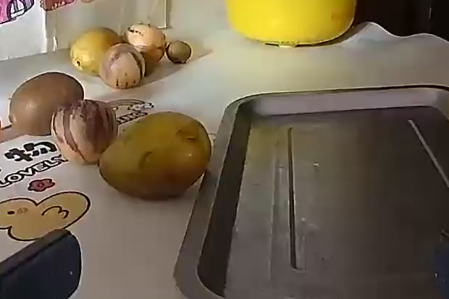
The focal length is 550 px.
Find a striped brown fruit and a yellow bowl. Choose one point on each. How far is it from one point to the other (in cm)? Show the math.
Striped brown fruit: pixel (86, 126), depth ≈ 36.0 cm
Yellow bowl: pixel (287, 9), depth ≈ 64.1 cm
Gap across the image ≈ 20.0 cm
Depth gap = 64.1 − 36.0 = 28.1 cm
Straight-line distance = √(gap across the image² + depth gap²) = √(20.0² + 28.1²) = 34.5 cm
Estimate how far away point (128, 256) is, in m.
0.28
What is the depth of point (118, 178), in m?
0.32
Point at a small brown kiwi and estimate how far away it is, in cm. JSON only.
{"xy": [33, 103], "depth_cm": 40.9}
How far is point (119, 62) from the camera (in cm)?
53.4
